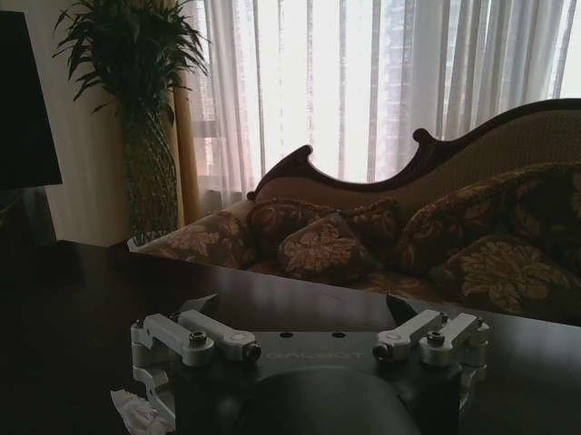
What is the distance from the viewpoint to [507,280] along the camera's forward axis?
1106 millimetres

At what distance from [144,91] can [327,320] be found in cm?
185.3

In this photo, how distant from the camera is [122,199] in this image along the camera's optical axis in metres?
2.857

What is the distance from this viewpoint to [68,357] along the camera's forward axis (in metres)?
0.402

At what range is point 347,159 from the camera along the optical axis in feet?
7.609

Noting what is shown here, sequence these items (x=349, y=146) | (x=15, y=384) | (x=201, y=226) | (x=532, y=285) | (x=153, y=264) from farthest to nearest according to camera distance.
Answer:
(x=349, y=146), (x=201, y=226), (x=532, y=285), (x=153, y=264), (x=15, y=384)

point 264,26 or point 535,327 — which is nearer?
point 535,327

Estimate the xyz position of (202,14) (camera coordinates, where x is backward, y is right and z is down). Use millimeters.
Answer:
(-2457, -587, -1424)

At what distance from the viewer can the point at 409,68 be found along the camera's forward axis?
80.14 inches

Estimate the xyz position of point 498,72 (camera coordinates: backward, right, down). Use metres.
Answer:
(-1.883, 1.130, -0.786)

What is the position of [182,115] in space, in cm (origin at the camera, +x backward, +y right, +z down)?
(-261.0, -77.4, -76.4)

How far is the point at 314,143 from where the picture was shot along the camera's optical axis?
2369 millimetres

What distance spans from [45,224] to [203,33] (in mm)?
1684

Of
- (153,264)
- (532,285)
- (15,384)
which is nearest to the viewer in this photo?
(15,384)

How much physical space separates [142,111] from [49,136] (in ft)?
1.952

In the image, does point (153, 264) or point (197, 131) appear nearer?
point (153, 264)

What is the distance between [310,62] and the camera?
7.329ft

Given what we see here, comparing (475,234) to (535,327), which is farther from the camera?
(475,234)

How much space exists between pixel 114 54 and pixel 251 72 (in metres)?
0.902

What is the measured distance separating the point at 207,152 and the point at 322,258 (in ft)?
5.819

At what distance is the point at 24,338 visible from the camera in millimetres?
438

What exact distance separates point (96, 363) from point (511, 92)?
2.241 metres

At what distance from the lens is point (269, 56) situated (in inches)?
91.73
